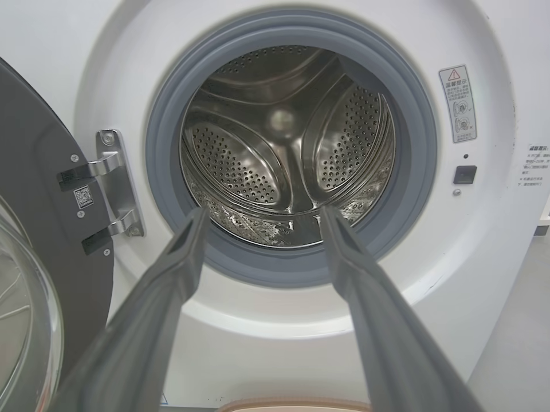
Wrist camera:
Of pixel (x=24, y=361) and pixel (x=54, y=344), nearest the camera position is pixel (x=54, y=344).
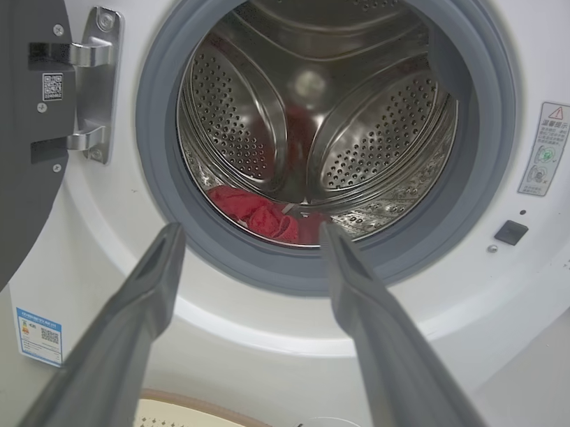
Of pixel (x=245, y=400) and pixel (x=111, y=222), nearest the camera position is pixel (x=111, y=222).
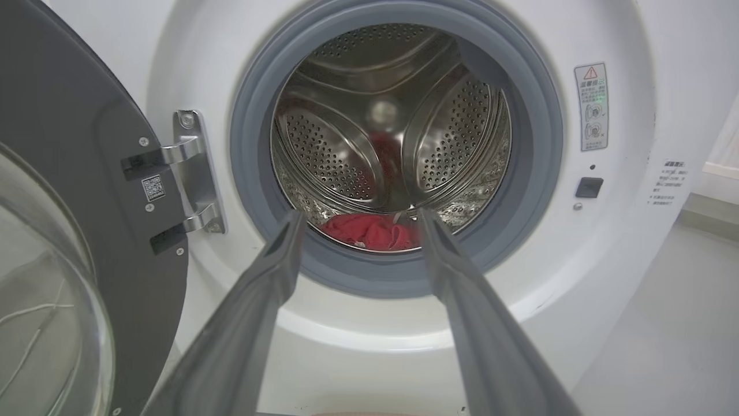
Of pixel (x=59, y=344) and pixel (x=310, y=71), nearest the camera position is pixel (x=59, y=344).
